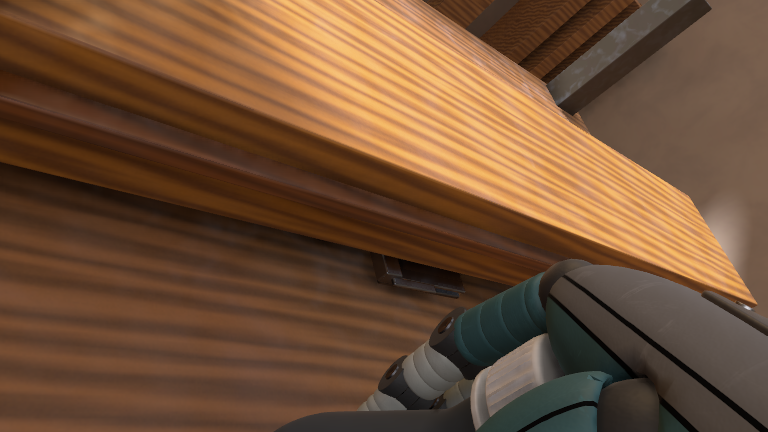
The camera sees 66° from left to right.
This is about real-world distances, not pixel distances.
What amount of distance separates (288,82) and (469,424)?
270mm

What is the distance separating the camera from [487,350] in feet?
0.445

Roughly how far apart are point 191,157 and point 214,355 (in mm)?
116

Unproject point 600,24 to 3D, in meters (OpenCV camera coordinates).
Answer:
(0.632, -0.559, 1.721)

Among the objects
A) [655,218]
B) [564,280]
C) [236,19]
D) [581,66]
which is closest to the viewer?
[564,280]

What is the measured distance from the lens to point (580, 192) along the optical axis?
59.1 cm

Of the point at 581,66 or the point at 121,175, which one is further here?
the point at 581,66

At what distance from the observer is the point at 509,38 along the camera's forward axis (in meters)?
1.788

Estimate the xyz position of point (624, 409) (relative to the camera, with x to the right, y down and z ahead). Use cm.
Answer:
(2.9, 2.4, 7.2)

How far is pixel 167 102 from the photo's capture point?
0.287m

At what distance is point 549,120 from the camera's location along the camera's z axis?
66.0cm

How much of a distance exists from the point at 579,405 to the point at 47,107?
25.9cm

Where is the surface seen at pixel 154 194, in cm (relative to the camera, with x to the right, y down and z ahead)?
(-13.3, -1.2, 34.0)

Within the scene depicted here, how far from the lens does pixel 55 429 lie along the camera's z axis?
0.864ft

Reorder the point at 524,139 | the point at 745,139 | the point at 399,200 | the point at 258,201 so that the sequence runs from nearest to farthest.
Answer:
the point at 258,201 < the point at 399,200 < the point at 524,139 < the point at 745,139

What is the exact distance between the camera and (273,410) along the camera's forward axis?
344 mm

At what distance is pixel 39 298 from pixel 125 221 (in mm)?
71

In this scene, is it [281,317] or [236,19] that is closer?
[236,19]

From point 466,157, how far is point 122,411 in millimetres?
288

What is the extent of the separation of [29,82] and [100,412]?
155 mm

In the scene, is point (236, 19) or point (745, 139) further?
point (745, 139)

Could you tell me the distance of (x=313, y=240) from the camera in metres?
0.451

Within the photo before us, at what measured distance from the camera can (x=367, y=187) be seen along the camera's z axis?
384mm
